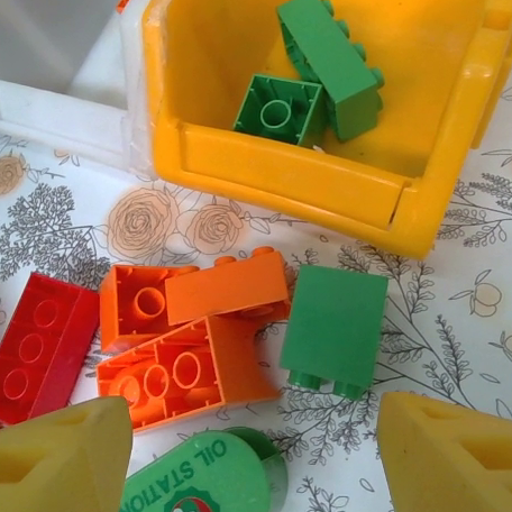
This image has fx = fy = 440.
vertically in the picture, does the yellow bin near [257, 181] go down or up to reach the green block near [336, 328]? Down.
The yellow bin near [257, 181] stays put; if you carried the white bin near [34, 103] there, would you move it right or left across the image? Right.
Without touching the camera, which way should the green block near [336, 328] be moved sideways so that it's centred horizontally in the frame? Left.
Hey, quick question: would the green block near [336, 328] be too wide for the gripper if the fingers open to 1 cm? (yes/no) Yes.
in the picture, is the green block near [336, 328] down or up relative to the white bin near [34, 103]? Down.
